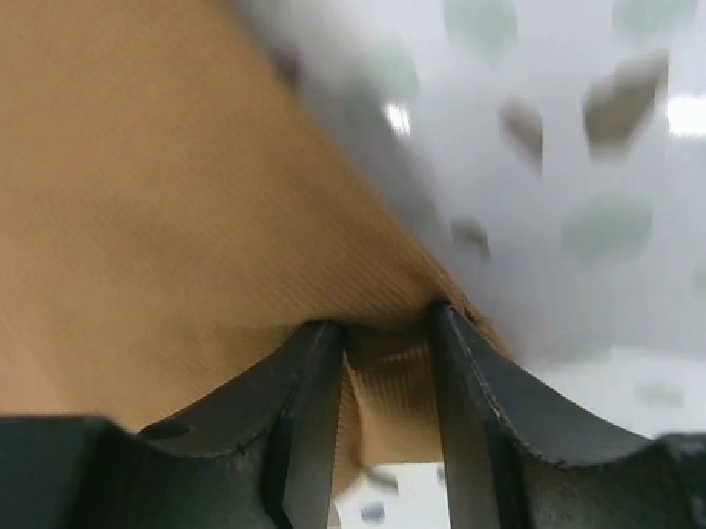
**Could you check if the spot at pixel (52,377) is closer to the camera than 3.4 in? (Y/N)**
N

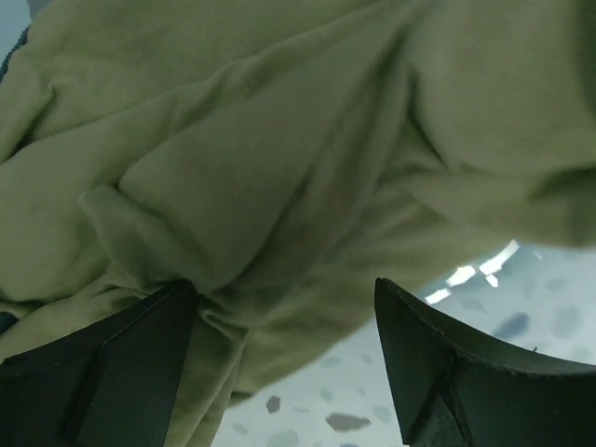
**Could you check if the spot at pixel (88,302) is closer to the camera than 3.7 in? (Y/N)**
N

